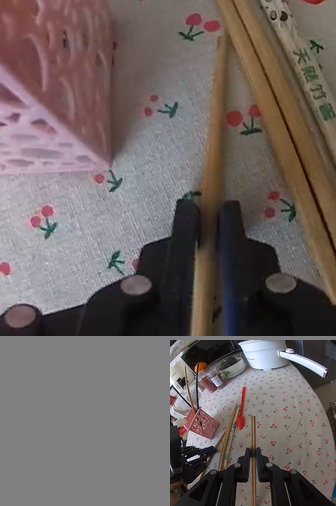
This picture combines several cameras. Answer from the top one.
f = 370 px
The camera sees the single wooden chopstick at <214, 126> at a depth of 13 cm.
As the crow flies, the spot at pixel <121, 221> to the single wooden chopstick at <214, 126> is 5 cm.
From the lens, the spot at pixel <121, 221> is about 13 cm away.
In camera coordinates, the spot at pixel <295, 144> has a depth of 13 cm.
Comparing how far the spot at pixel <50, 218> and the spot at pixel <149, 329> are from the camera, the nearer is the spot at pixel <149, 329>.
